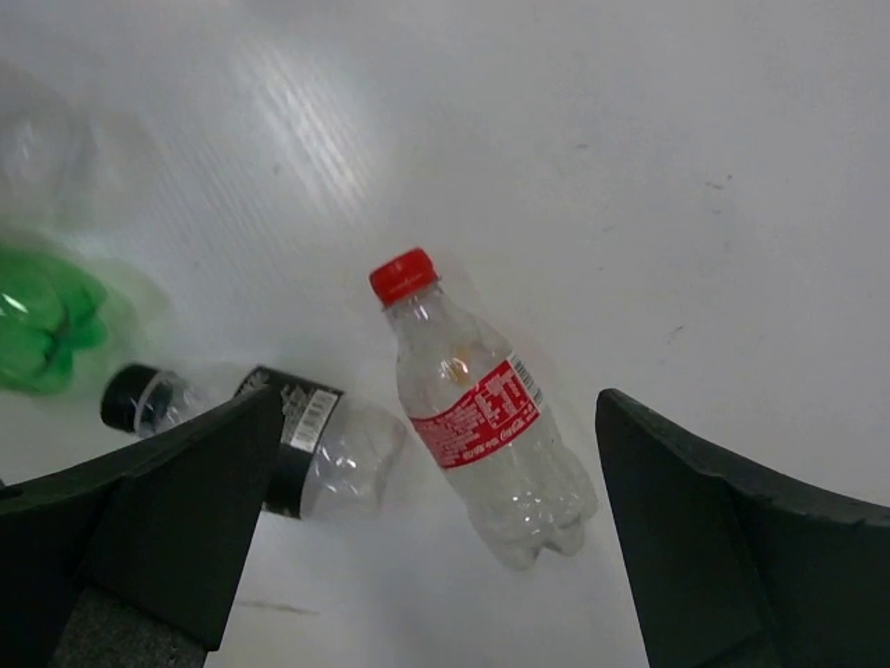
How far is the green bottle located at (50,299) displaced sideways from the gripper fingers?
Left by 16.8cm
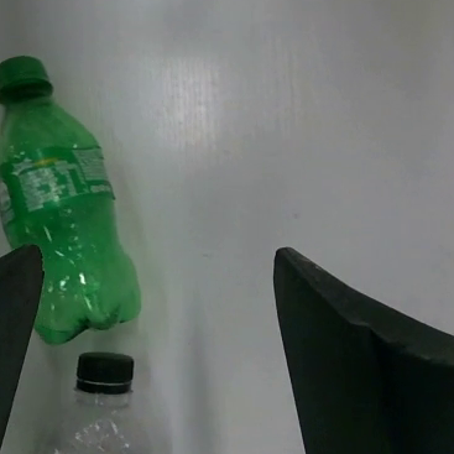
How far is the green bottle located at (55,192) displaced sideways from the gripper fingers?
Left by 5.4cm
